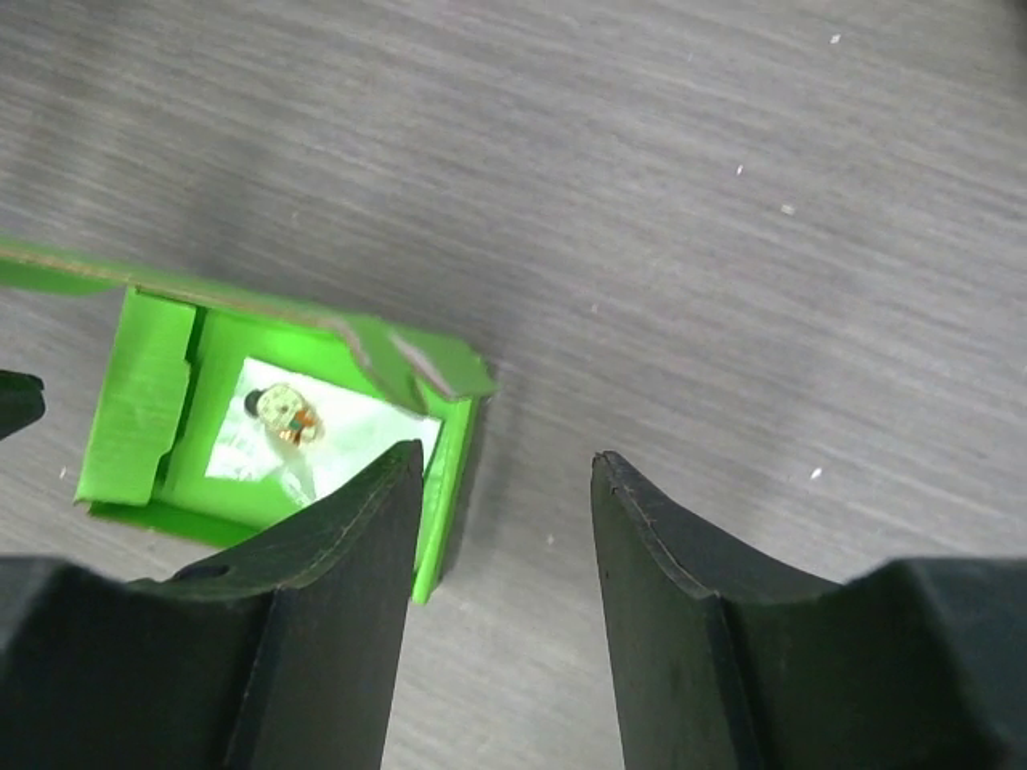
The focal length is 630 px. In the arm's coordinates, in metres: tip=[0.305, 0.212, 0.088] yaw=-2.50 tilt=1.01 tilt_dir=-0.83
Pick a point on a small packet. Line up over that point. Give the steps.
Small packet: pixel (297, 429)
Going straight down, the gripper lands at: (538, 462)
Gap right in the image ≈ -0.085 m
Gap up in the image ≈ 0.011 m
Image right, in the arm's axes = (cos(yaw), sin(yaw)) = (cos(-2.50), sin(-2.50)) = (-0.801, -0.598)
Image up, in the arm's axes = (-sin(yaw), cos(yaw)) = (0.598, -0.801)
Move = gap right * image right + gap up * image up = -0.085 * (-0.801, -0.598) + 0.011 * (0.598, -0.801) = (0.075, 0.042) m
New position = tip + move = (0.305, 0.212) + (0.075, 0.042) = (0.380, 0.254) m
Distance to move = sqrt(0.075^2 + 0.042^2) = 0.086 m
Lined up to begin with (within 0.02 m)? 0.086 >= 0.02, so no
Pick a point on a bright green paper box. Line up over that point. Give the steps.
Bright green paper box: pixel (186, 329)
Going straight down, the gripper lands at: (538, 462)
Gap right in the image ≈ -0.123 m
Gap up in the image ≈ 0.046 m
Image right, in the arm's axes = (cos(yaw), sin(yaw)) = (cos(-2.50), sin(-2.50)) = (-0.801, -0.598)
Image up, in the arm's axes = (-sin(yaw), cos(yaw)) = (0.598, -0.801)
Move = gap right * image right + gap up * image up = -0.123 * (-0.801, -0.598) + 0.046 * (0.598, -0.801) = (0.126, 0.037) m
New position = tip + move = (0.305, 0.212) + (0.126, 0.037) = (0.431, 0.249) m
Distance to move = sqrt(0.126^2 + 0.037^2) = 0.131 m
Lined up to begin with (within 0.02 m)? 0.131 >= 0.02, so no
